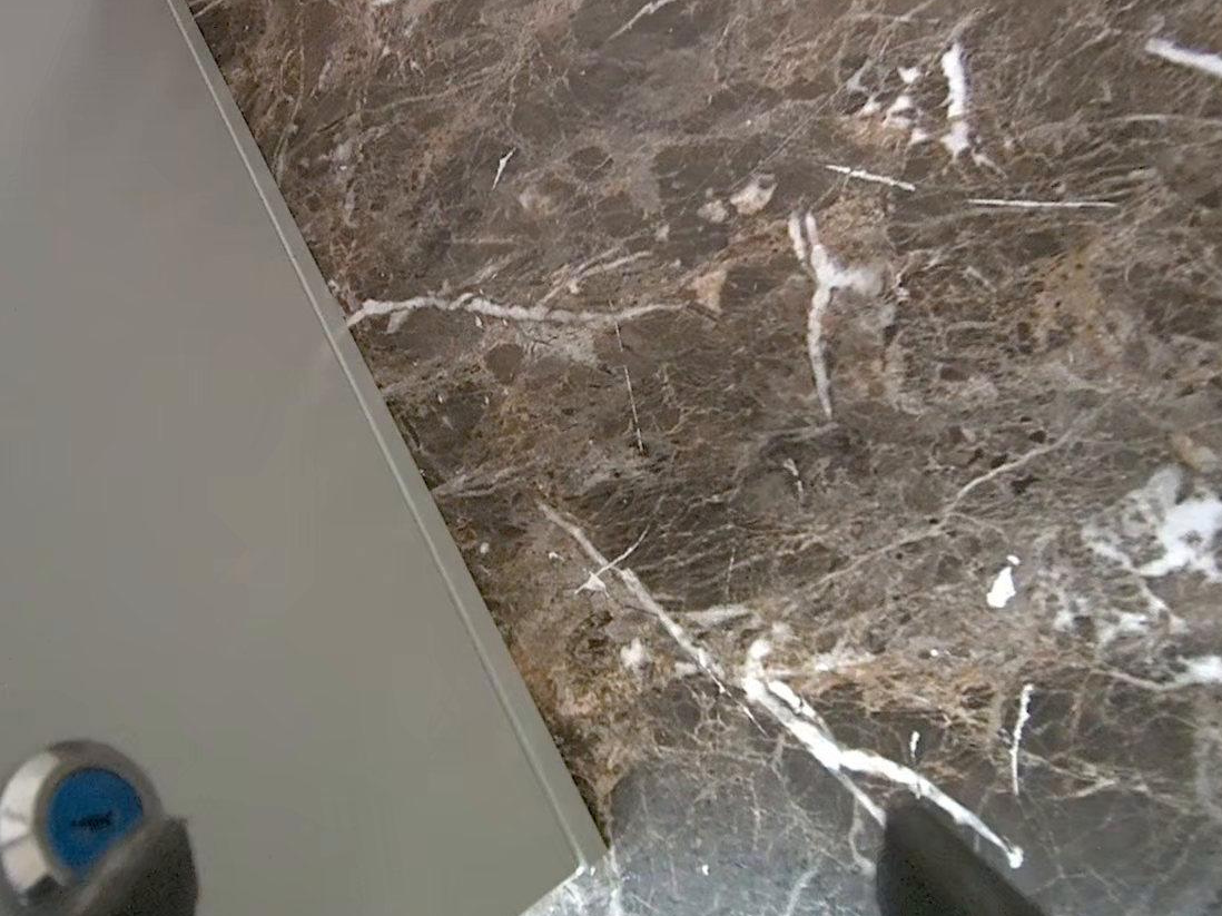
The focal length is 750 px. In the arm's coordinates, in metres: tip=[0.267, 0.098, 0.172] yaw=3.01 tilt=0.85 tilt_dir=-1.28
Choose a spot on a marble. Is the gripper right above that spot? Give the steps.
Marble: pixel (997, 415)
Where the gripper would land: (745, 739)
Offset right in the picture ≈ 0.084 m
Offset up in the picture ≈ 0.089 m
Picture right, in the arm's axes = (cos(yaw), sin(yaw)) = (cos(3.01), sin(3.01)) = (-0.991, 0.131)
Picture up, in the arm's axes = (-sin(yaw), cos(yaw)) = (-0.131, -0.991)
Move = offset right × picture right + offset up × picture up = 0.084 × (-0.991, 0.131) + 0.089 × (-0.131, -0.991) = (-0.095, -0.077) m
Target = tip + move = (0.267, 0.098) + (-0.095, -0.077) = (0.172, 0.021) m
Distance to move = √((-0.095)² + (-0.077)²) = 0.122 m
Lined up (within 0.02 m)? 0.122 ≥ 0.02, so no
